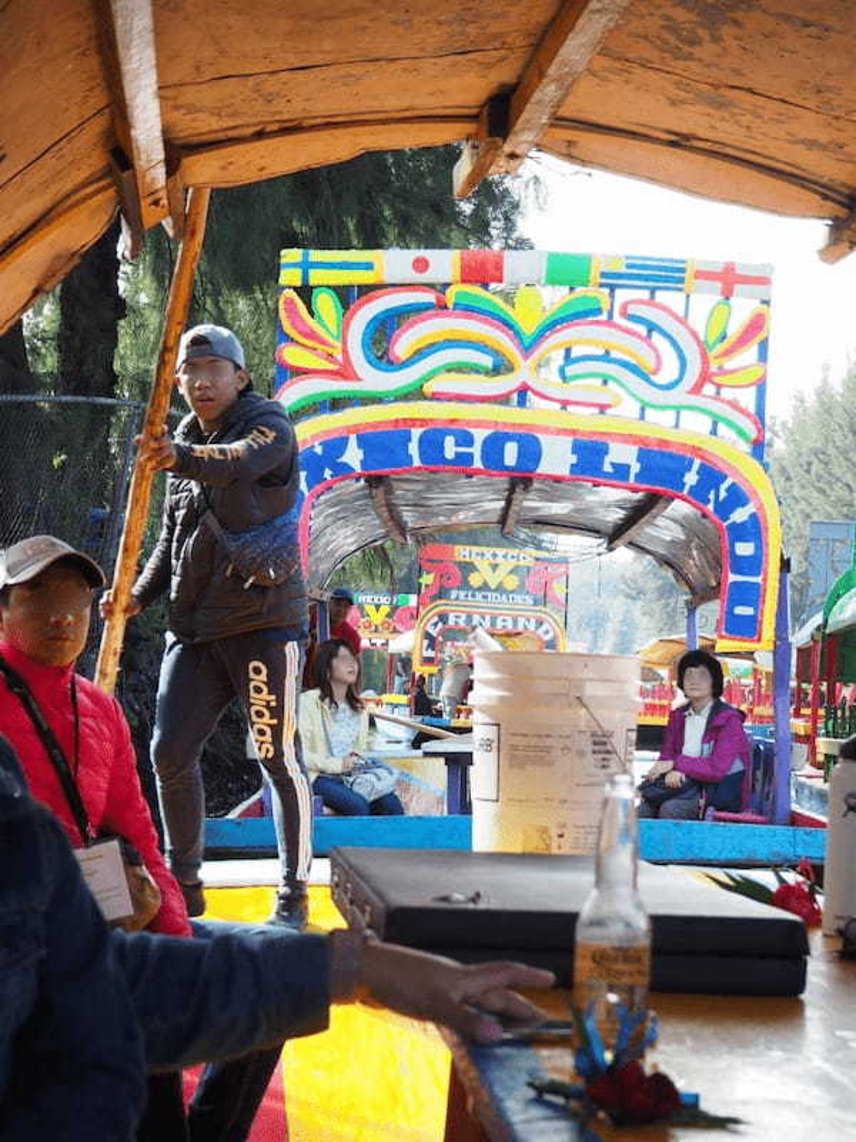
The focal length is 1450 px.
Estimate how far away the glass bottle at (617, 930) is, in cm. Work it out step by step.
Edges: (613, 776), (613, 1048)
Physical size ≈ 28.2 cm
Size in pixels = 1048 - 776 = 272 px
Depth = focal length * physical size / size in pixels = 1450 * 28.2 / 272 = 150.3 cm
